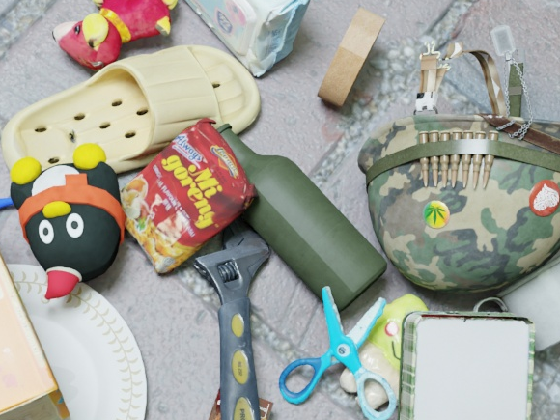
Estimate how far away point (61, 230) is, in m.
0.75
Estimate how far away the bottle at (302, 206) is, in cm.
84.4
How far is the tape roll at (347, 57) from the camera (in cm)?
87.8
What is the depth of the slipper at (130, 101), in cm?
85.0
